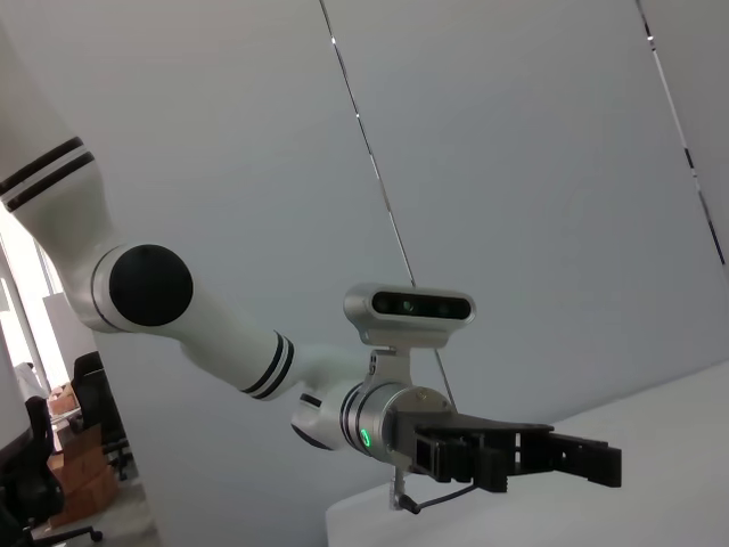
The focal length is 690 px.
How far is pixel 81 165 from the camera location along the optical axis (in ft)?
1.58

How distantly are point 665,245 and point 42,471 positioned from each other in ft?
10.53

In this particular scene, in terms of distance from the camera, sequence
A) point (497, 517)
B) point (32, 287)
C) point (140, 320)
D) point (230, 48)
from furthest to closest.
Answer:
point (32, 287) > point (230, 48) > point (497, 517) > point (140, 320)

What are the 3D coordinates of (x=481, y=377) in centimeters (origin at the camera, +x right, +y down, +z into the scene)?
(14.5, 13.6, 91.6)

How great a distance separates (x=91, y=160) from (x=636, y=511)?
1.697ft

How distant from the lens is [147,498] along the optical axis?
89.0 centimetres

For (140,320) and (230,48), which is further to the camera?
(230,48)

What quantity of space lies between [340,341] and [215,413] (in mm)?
183

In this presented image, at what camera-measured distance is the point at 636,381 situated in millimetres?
930

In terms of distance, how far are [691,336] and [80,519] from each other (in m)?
3.68

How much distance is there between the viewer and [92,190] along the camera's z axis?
1.621 ft

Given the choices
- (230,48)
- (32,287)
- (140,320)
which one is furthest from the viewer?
(32,287)

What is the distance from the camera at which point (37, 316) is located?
418.4cm

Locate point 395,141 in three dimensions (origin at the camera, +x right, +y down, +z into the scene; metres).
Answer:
(0.031, -0.175, 0.903)

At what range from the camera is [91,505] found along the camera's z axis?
12.404 feet

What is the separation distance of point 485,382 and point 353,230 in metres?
0.27

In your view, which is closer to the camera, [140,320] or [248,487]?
[140,320]

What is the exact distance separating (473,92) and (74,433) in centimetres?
391.7

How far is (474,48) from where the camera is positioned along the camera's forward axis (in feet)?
2.97

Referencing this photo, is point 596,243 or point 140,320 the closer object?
point 140,320

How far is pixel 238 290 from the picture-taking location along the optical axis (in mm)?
892

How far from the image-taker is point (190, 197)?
0.88 m

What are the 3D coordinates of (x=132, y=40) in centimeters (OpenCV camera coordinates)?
(-30.0, -29.5, 87.3)
